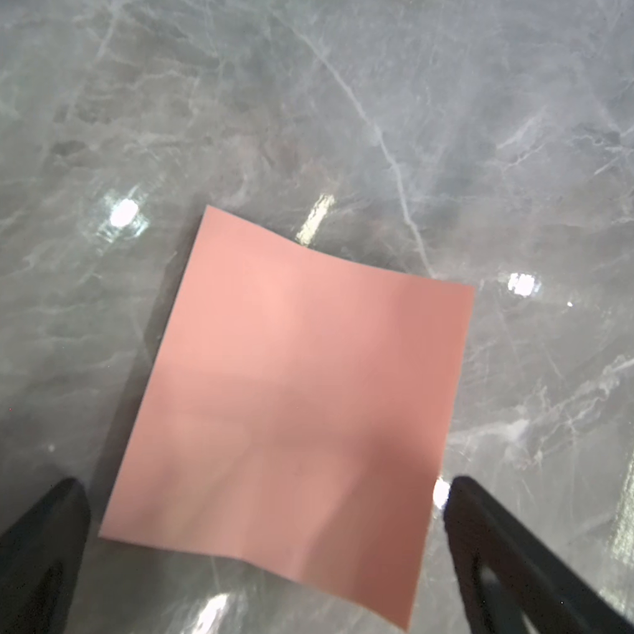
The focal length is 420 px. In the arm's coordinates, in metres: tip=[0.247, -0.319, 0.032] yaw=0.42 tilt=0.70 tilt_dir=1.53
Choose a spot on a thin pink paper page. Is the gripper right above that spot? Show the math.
Thin pink paper page: pixel (279, 468)
Where the gripper would land: (250, 479)
Offset right in the picture: about 0.008 m
Offset up in the picture: about 0.002 m
Picture right, in the arm's axes = (cos(yaw), sin(yaw)) = (cos(0.42), sin(0.42)) = (0.913, 0.408)
Picture up, in the arm's axes = (-sin(yaw), cos(yaw)) = (-0.408, 0.913)
Move = offset right * picture right + offset up * picture up = 0.008 * (0.913, 0.408) + 0.002 * (-0.408, 0.913) = (0.006, 0.005) m
Goal = tip + move = (0.247, -0.319) + (0.006, 0.005) = (0.253, -0.314) m
Length of the move = sqrt(0.006^2 + 0.005^2) = 0.008 m
Lined up (within 0.02 m)? 0.008 < 0.02, so yes
